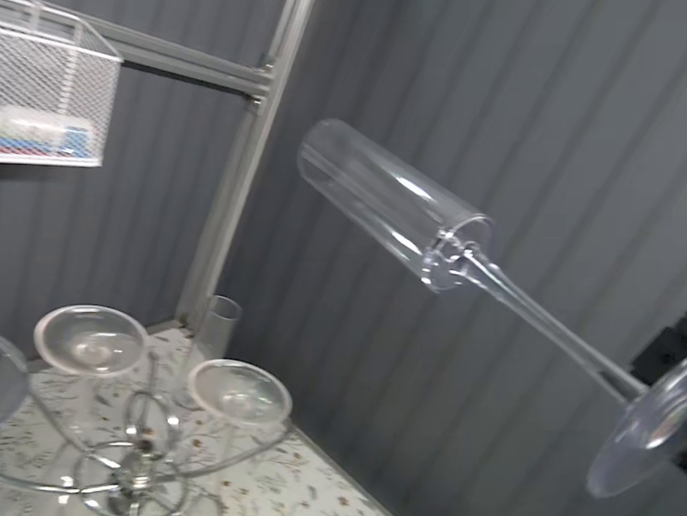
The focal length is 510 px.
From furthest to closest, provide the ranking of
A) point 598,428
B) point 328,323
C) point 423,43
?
1. point 328,323
2. point 423,43
3. point 598,428

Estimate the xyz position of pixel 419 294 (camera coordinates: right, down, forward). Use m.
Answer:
(0.106, 0.054, 0.795)

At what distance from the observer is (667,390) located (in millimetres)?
190

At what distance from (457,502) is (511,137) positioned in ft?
1.65

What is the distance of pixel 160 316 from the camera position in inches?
37.39

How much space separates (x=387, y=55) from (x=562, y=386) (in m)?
0.49

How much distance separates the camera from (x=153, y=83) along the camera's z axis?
2.204ft

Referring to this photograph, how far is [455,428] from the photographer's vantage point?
79.0cm

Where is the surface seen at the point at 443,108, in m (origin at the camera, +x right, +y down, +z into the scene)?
(0.131, -0.193, 0.754)

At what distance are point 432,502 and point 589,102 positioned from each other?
57.1 centimetres

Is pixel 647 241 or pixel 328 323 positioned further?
pixel 328 323

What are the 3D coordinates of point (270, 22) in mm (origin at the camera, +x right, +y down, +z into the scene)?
(-123, -352, 819)

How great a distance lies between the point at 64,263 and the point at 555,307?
2.233 feet

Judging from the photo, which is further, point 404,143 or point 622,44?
point 404,143

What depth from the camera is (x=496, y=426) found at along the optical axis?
76.3cm

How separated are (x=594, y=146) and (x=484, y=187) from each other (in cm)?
13.1

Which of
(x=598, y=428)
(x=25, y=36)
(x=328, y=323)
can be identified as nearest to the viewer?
(x=25, y=36)

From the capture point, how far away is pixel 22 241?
1.999 feet

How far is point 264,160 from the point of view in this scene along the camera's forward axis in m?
0.90

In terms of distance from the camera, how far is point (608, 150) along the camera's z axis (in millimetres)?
675

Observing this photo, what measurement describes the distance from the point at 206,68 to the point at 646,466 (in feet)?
2.25

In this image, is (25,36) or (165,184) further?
(165,184)

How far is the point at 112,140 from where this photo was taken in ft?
2.17
